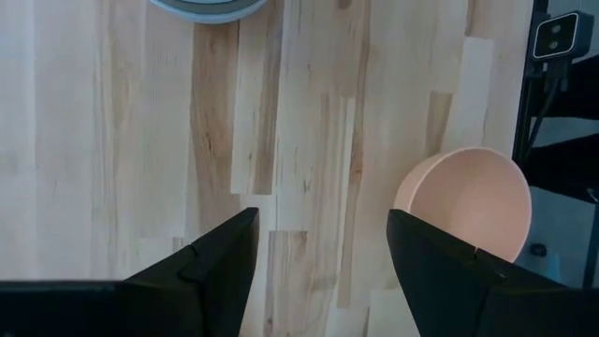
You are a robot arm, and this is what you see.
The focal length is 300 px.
Prompt: Report the depth value at the point at x=504, y=44. Use centimetres. Digits only.
Response: 38.1

Prompt: Not the pixel distance, the real one: how far is the point at x=432, y=80 from the point at x=384, y=288 in centimetres? Digits only.
Response: 26.3

Prompt: Report the depth value at the point at x=384, y=288. Use centimetres. Digits only.
Response: 38.0

Prompt: Give an estimate of the distance between the point at x=463, y=277 and the point at x=255, y=230. Use centimetres. Digits only.
Response: 6.0

